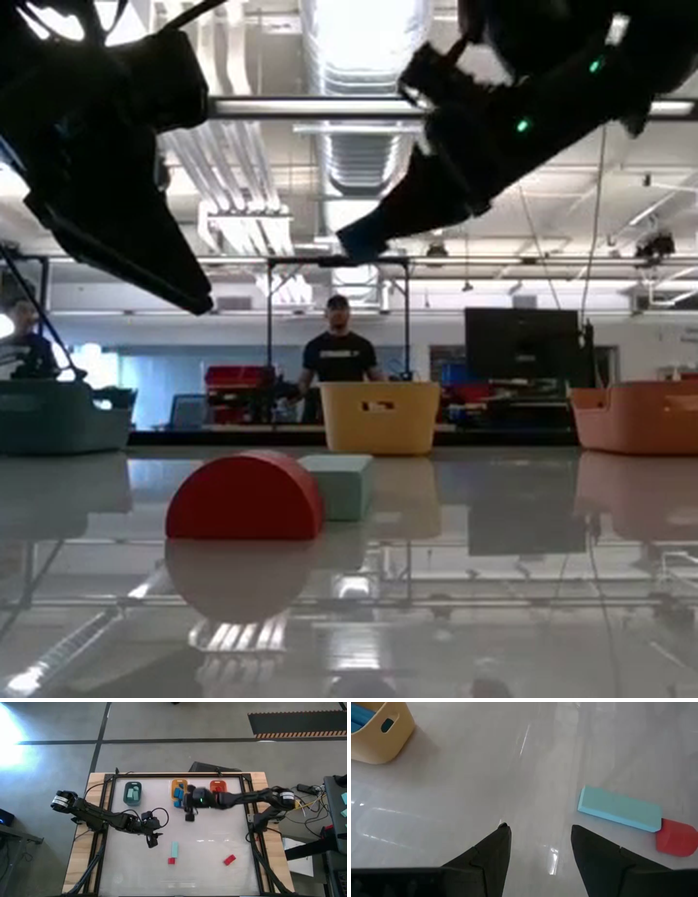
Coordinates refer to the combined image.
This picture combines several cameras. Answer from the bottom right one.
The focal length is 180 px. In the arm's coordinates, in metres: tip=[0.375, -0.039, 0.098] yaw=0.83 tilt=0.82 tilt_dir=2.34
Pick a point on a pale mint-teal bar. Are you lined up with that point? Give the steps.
Pale mint-teal bar: pixel (620, 808)
Going straight down, the gripper lands at: (530, 856)
Error right in the picture: about 0.100 m
Error up in the picture: about 0.049 m
Picture right, in the arm's axes = (cos(yaw), sin(yaw)) = (cos(0.83), sin(0.83)) = (0.675, 0.738)
Picture up, in the arm's axes = (-sin(yaw), cos(yaw)) = (-0.738, 0.675)
Move = error right * picture right + error up * picture up = 0.100 * (0.675, 0.738) + 0.049 * (-0.738, 0.675) = (0.031, 0.107) m
Target = tip + move = (0.375, -0.039) + (0.031, 0.107) = (0.406, 0.068) m
Length of the move = sqrt(0.031^2 + 0.107^2) = 0.111 m
Lined up (within 0.02 m)? 0.111 >= 0.02, so no
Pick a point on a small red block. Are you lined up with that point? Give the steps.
Small red block: pixel (676, 837)
Going straight down, the gripper lands at: (530, 856)
Error right in the picture: about 0.151 m
Error up in the picture: about 0.015 m
Picture right, in the arm's axes = (cos(yaw), sin(yaw)) = (cos(0.83), sin(0.83)) = (0.675, 0.738)
Picture up, in the arm's axes = (-sin(yaw), cos(yaw)) = (-0.738, 0.675)
Move = error right * picture right + error up * picture up = 0.151 * (0.675, 0.738) + 0.015 * (-0.738, 0.675) = (0.091, 0.122) m
Target = tip + move = (0.375, -0.039) + (0.091, 0.122) = (0.466, 0.083) m
Length of the move = sqrt(0.091^2 + 0.122^2) = 0.152 m
Lined up (within 0.02 m)? 0.152 >= 0.02, so no
